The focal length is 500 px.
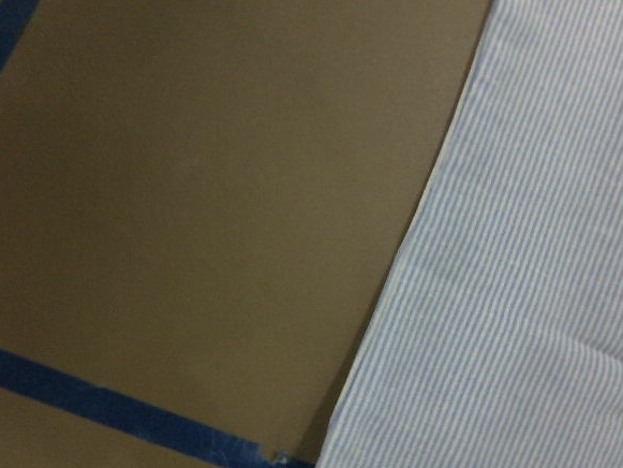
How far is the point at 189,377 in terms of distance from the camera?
0.150 meters

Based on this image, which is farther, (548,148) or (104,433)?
(548,148)

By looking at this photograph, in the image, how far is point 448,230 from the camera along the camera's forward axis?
169mm

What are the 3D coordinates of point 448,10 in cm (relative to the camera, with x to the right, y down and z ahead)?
(4.9, -8.0, 17.8)

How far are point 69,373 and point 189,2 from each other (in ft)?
0.399

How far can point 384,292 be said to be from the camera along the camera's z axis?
0.163 m

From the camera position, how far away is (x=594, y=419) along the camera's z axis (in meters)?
0.167

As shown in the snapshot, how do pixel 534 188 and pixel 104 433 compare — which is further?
pixel 534 188

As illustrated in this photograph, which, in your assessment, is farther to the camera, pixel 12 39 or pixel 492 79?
pixel 492 79

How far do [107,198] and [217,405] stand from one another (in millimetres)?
71

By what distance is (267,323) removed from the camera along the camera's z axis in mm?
157

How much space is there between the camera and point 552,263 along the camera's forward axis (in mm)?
172

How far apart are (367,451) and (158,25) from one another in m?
0.151

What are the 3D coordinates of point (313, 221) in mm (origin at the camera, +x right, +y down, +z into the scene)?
(1, -4, 163)

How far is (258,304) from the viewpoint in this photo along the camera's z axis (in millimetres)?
157

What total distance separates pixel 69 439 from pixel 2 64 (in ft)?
0.374

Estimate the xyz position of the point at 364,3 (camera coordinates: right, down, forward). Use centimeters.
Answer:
(1.8, -7.9, 17.3)

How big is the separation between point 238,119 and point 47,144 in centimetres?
5.8

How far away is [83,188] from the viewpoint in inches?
5.94

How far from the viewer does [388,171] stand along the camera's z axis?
0.169 meters

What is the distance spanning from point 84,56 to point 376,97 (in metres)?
0.095
